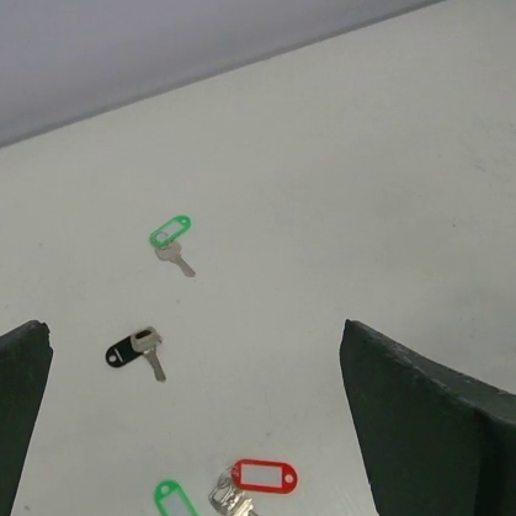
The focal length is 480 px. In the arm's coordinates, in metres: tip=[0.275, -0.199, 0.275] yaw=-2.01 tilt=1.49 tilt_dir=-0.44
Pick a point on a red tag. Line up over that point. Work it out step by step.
Red tag: at (251, 475)
Going straight down, the gripper lands at: (227, 494)
Offset right in the image ≈ 0.019 m
Offset up in the image ≈ 0.012 m
Image right, in the arm's axes = (cos(yaw), sin(yaw)) = (cos(-2.01), sin(-2.01)) = (-0.425, -0.905)
Image up, in the arm's axes = (-sin(yaw), cos(yaw)) = (0.905, -0.425)
Move = offset right × image right + offset up × image up = 0.019 × (-0.425, -0.905) + 0.012 × (0.905, -0.425) = (0.003, -0.022) m
Target = tip + move = (0.275, -0.199) + (0.003, -0.022) = (0.278, -0.221) m
Distance to move = √(0.003² + (-0.022)²) = 0.022 m
Lined up before moving (within 0.02 m)? 0.022 ≥ 0.02, so no
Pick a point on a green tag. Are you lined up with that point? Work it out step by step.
Green tag: at (177, 512)
Going straight down, the gripper lands at: (227, 494)
Offset right in the image ≈ -0.037 m
Offset up in the image ≈ -0.012 m
Image right, in the arm's axes = (cos(yaw), sin(yaw)) = (cos(-2.01), sin(-2.01)) = (-0.425, -0.905)
Image up, in the arm's axes = (-sin(yaw), cos(yaw)) = (0.905, -0.425)
Move = offset right × image right + offset up × image up = -0.037 × (-0.425, -0.905) + (-0.012) × (0.905, -0.425) = (0.005, 0.039) m
Target = tip + move = (0.275, -0.199) + (0.005, 0.039) = (0.280, -0.160) m
Distance to move = √(0.005² + 0.039²) = 0.039 m
Lined up (within 0.02 m)? 0.039 ≥ 0.02, so no
